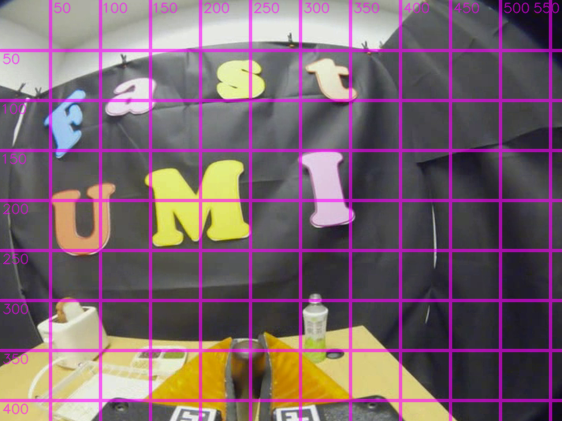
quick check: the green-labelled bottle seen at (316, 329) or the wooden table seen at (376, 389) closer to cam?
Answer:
The wooden table.
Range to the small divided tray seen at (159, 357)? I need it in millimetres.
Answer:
527 mm.
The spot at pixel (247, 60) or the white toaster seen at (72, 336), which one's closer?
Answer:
The white toaster seen at (72, 336).
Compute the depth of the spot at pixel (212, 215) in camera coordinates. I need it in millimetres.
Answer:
838 mm.
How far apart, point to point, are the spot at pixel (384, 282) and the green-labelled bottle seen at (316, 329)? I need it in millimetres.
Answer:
478 mm.
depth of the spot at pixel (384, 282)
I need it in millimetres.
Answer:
894 mm.
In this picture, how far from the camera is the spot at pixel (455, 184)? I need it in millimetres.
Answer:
762 mm.
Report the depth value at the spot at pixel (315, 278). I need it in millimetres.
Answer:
869 mm.
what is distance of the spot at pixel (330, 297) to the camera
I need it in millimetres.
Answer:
871 mm.
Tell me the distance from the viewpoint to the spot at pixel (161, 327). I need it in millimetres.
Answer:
760 mm.
